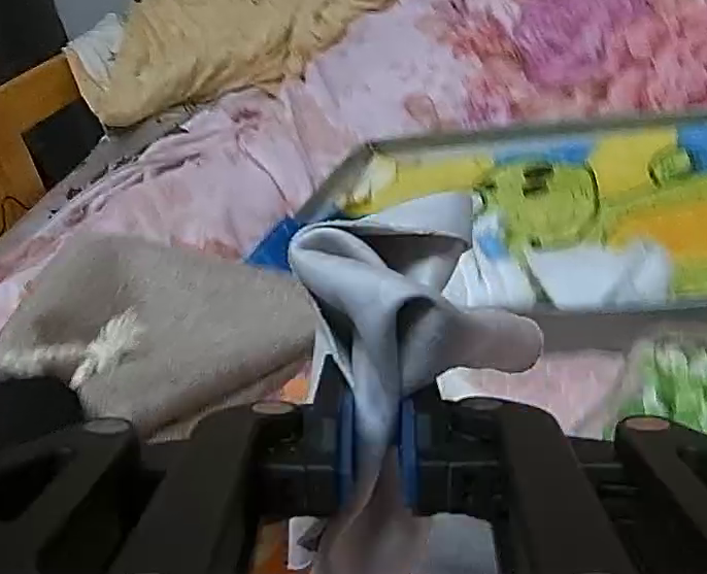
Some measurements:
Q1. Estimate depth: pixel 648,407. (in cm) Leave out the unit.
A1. 31.7

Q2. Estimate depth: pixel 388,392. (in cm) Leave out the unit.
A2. 11.7

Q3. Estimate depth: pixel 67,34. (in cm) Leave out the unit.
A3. 164.5

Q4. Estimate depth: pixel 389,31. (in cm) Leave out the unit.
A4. 77.8

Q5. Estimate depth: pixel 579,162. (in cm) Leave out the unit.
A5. 59.4

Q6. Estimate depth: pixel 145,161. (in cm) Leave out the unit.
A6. 71.4

